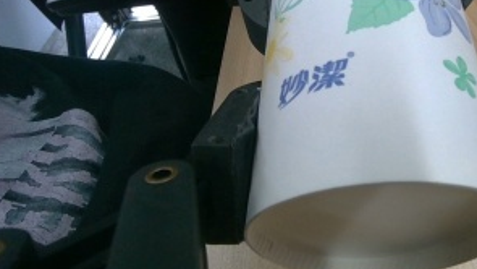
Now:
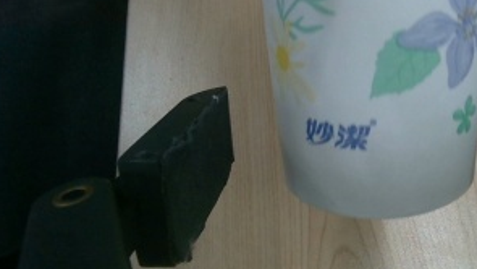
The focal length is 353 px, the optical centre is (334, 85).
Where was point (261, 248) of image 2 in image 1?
out of view
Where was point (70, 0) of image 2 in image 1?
[163, 119]
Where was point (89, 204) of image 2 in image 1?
on the gripper
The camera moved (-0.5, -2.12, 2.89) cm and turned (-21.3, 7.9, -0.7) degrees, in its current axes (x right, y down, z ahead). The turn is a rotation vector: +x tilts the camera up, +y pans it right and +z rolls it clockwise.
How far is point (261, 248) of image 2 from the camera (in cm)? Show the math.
Match in image 1: out of view, so can't triangulate
Estimated depth: about 15.5 cm
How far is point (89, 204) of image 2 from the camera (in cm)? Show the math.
Match in image 1: it moves with the camera, so can't triangulate
Estimated depth: about 5.8 cm
